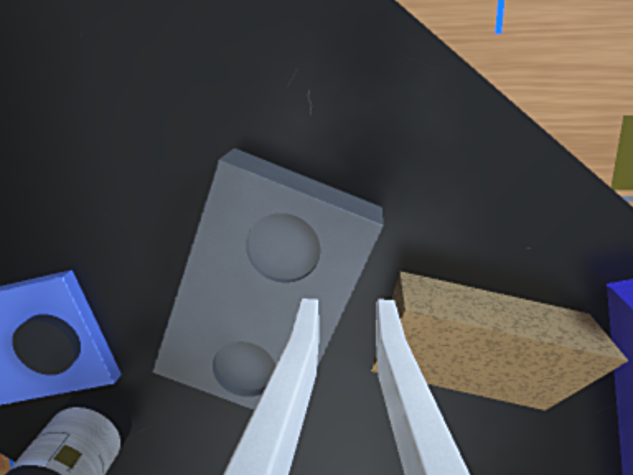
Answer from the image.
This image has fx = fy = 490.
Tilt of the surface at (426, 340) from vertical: 57 deg
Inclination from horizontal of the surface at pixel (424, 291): 90 deg
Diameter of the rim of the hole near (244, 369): 3 cm
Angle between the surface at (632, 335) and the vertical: 1 deg
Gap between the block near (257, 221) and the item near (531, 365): 2 cm
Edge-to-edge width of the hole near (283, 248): 3 cm
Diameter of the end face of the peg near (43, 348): 4 cm
